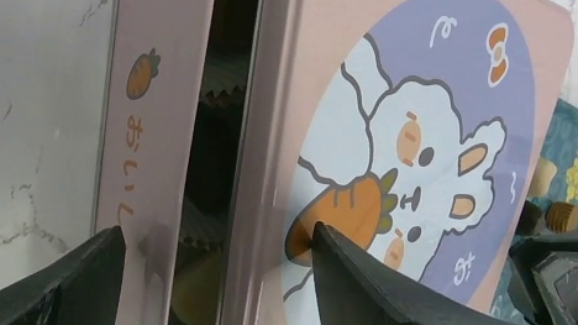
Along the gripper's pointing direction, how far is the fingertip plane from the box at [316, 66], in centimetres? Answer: 2.8 cm
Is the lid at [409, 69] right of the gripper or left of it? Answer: Right
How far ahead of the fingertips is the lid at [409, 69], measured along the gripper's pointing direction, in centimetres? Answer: 4.7 cm
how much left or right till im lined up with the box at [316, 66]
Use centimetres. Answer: Right: 2.8 cm
